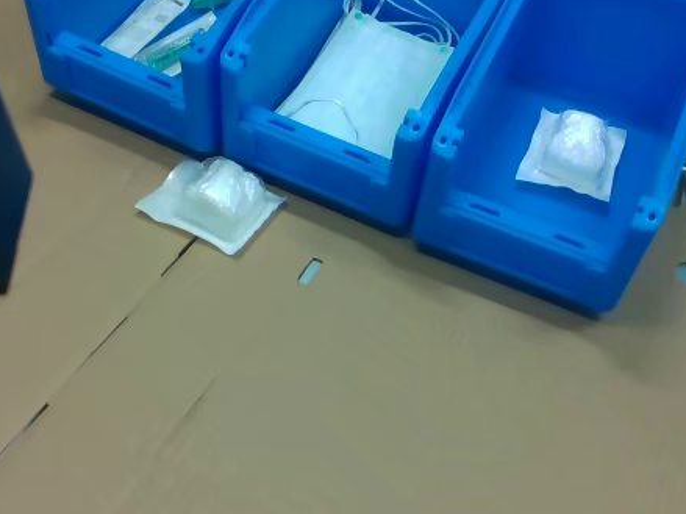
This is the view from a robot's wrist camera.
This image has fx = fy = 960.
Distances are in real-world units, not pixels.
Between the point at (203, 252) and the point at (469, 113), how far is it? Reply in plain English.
Between the point at (469, 113) and the point at (203, 252), the distance is 8 in.
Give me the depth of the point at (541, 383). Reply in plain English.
The distance between the lens and the point at (541, 383) is 25 in.
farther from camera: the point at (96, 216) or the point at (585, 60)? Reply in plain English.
Between the point at (96, 216) and the point at (585, 60), the one lying at greater depth is the point at (585, 60).
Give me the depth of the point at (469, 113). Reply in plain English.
The picture puts the point at (469, 113) at a depth of 25 in.
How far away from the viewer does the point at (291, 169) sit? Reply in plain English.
The picture puts the point at (291, 169) at a depth of 28 in.
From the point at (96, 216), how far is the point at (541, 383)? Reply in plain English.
In the real scene, the point at (96, 216) and the point at (541, 383) are separated by 13 in, point to point.
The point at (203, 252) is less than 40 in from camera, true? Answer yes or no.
yes
